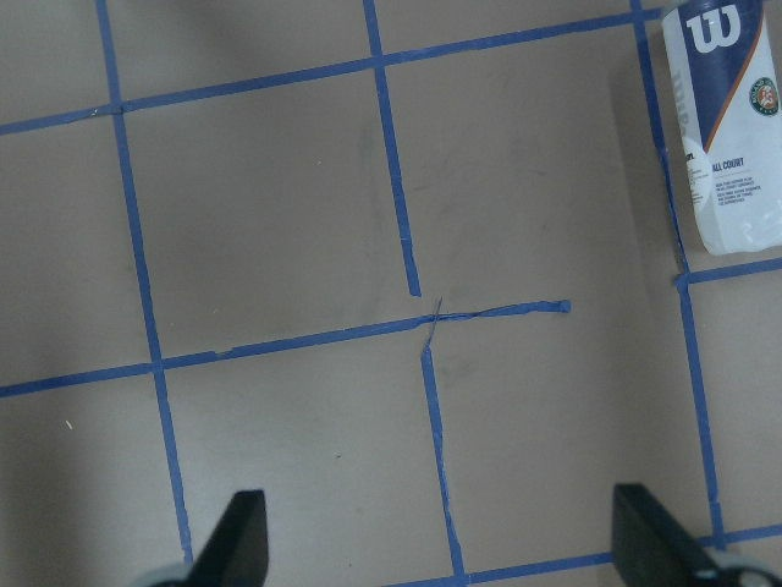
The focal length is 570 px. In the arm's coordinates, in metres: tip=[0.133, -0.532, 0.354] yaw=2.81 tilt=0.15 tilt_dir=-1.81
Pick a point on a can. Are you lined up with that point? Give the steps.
Can: pixel (723, 78)
Spot straight below the gripper: (416, 378)
Error right in the picture: about 0.242 m
Error up in the picture: about 0.236 m
Picture right, in the arm's axes = (cos(yaw), sin(yaw)) = (cos(2.81), sin(2.81)) = (-0.946, 0.326)
Picture up, in the arm's axes = (-sin(yaw), cos(yaw)) = (-0.326, -0.946)
Move = error right * picture right + error up * picture up = 0.242 * (-0.946, 0.326) + 0.236 * (-0.326, -0.946) = (-0.306, -0.144) m
Target = tip + move = (0.133, -0.532) + (-0.306, -0.144) = (-0.173, -0.676) m
Distance to move = sqrt((-0.306)^2 + (-0.144)^2) = 0.338 m
Lined up (within 0.02 m)? 0.338 >= 0.02, so no
